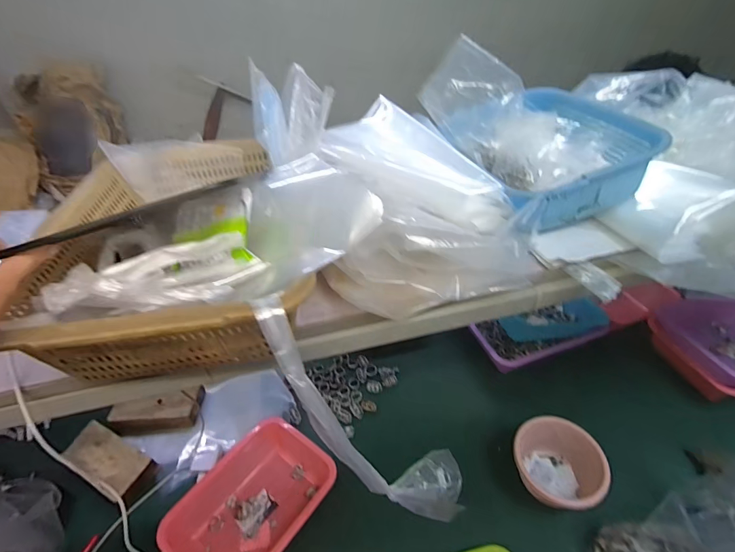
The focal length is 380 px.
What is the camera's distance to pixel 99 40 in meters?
1.668

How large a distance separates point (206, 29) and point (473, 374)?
176.9 cm

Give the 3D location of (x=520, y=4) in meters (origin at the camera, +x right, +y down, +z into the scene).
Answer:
(0.623, -1.109, 1.556)

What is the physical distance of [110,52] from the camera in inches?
66.85

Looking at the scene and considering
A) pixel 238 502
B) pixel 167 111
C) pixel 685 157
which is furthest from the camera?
pixel 167 111

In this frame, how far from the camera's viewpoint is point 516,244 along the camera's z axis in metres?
0.407

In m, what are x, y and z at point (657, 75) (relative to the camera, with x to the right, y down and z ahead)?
(0.437, -0.302, 0.573)

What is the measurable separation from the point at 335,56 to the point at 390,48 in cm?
25.6

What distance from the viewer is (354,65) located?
1.793m

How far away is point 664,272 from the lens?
437 millimetres

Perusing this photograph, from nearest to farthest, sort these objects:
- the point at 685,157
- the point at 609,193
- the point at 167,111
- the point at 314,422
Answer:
the point at 314,422 → the point at 609,193 → the point at 685,157 → the point at 167,111

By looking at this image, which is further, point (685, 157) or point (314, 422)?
point (685, 157)

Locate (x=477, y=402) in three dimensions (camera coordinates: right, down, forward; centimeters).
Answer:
(26.2, 30.3, 90.9)

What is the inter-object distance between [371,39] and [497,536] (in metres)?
1.889

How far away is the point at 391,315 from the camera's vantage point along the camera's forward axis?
15.98 inches

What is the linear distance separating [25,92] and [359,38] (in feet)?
4.404

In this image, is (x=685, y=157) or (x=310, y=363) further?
(x=310, y=363)

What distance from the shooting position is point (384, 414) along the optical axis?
887 millimetres

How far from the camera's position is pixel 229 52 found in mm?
1681

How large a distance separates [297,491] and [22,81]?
5.849ft

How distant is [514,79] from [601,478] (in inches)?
25.54

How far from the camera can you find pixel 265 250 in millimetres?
353
